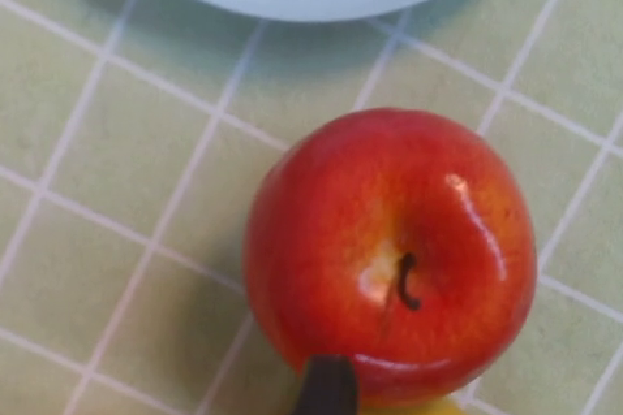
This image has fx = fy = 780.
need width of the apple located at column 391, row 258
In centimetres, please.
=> 7.5 centimetres
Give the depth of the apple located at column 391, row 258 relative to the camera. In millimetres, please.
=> 195 millimetres
